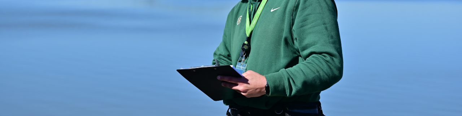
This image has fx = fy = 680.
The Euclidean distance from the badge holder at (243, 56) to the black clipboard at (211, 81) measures 29 cm.
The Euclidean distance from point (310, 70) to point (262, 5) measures 45 cm.
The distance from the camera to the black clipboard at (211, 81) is 227 cm.
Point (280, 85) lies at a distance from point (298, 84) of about 6 cm.
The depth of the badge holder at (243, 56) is 252 cm.
